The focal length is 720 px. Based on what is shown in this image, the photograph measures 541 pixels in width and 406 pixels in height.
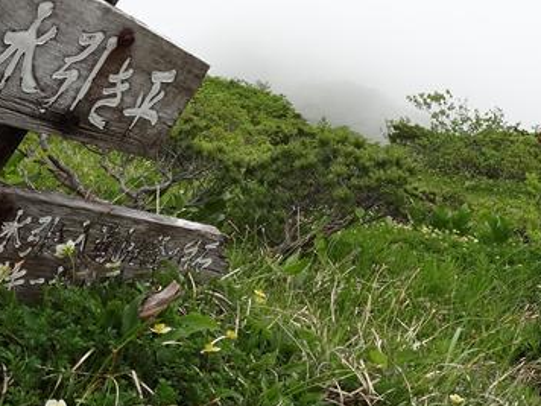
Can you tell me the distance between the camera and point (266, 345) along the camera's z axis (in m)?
2.86

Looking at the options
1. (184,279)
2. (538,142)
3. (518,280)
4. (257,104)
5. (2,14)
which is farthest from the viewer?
(538,142)

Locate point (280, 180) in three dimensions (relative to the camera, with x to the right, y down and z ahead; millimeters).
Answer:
(62, -141, 4580)

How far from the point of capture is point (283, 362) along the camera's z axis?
2.82 m

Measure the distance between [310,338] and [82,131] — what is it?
4.60 feet

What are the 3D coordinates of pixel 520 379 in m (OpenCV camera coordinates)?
(1.37, 0.97, 3.92)

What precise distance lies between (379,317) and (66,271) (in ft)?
6.55

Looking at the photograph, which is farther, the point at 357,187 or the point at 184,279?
the point at 357,187

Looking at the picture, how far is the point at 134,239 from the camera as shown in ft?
8.50

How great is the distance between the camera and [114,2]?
7.55ft

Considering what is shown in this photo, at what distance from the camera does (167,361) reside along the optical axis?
2346 millimetres

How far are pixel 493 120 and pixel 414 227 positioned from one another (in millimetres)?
14804

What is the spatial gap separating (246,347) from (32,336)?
884 millimetres

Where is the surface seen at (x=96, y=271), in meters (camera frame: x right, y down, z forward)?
(-0.62, 0.24, 2.51)

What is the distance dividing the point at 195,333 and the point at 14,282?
0.65 metres

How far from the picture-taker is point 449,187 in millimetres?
13194

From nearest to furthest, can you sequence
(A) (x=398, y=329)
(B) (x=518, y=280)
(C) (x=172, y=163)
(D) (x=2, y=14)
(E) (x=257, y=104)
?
(D) (x=2, y=14), (A) (x=398, y=329), (C) (x=172, y=163), (B) (x=518, y=280), (E) (x=257, y=104)

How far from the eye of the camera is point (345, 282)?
4315 mm

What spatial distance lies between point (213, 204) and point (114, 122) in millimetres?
2234

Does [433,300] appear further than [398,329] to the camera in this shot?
Yes

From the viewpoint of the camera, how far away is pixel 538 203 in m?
9.64

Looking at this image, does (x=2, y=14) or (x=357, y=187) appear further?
(x=357, y=187)

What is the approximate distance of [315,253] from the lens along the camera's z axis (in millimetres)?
4722
